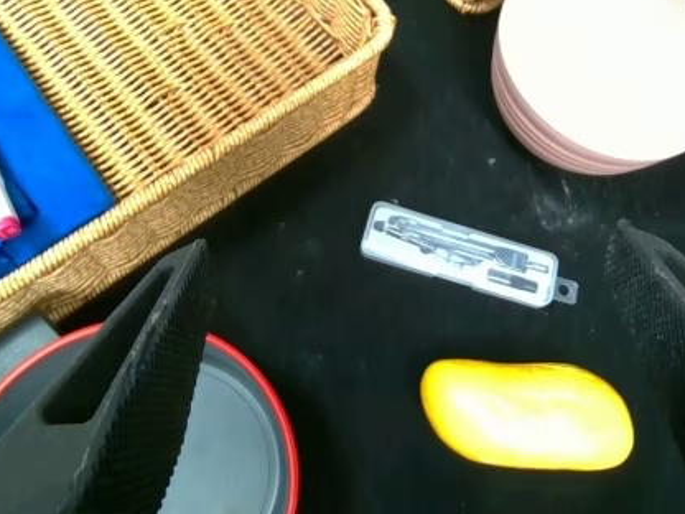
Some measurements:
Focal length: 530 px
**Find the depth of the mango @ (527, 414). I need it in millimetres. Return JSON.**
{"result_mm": 274}

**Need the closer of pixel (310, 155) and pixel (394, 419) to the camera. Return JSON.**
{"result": "pixel (394, 419)"}

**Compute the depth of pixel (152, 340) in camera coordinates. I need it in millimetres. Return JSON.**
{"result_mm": 93}

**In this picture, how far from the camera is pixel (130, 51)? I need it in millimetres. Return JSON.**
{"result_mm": 357}

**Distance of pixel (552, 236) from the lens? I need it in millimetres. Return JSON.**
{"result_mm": 355}

